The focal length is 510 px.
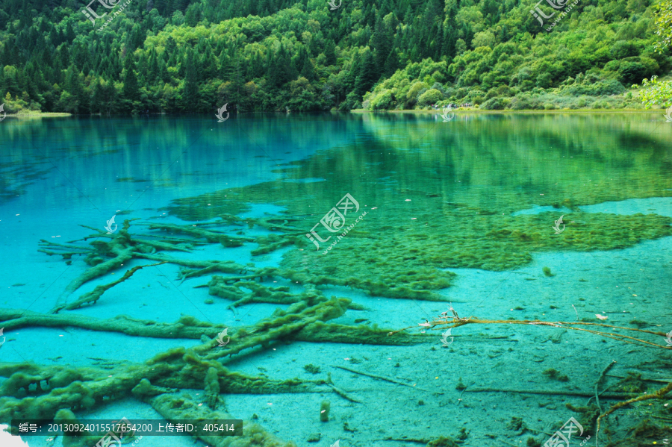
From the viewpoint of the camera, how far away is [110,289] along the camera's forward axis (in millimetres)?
6617

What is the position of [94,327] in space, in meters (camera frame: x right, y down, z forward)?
(-2.56, 1.11, 5.39)

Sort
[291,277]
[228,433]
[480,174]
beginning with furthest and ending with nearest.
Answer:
[480,174]
[291,277]
[228,433]

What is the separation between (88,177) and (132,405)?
1357cm

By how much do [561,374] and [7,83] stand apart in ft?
309

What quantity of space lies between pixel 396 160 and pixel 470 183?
5579mm

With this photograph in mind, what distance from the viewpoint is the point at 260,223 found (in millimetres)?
9555

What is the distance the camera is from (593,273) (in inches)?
266

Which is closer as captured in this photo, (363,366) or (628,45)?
(363,366)

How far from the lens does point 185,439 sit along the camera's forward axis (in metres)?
3.61

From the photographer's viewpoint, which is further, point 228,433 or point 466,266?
point 466,266

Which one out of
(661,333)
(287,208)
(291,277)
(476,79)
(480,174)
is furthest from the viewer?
(476,79)

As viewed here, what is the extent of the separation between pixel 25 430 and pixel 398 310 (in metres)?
3.69

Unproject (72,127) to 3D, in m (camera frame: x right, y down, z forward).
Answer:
(-23.48, -8.57, 45.19)

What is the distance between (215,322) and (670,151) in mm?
19906

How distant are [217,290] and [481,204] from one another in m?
6.76

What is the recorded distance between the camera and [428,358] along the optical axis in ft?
15.2

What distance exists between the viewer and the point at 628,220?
9.38 m

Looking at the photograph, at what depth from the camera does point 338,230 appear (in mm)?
9195

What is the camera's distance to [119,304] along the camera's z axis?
6.16 metres

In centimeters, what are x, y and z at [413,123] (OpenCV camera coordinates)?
(674, -873, 4431)

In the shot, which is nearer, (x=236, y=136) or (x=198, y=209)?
(x=198, y=209)

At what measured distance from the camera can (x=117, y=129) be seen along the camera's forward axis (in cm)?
4209
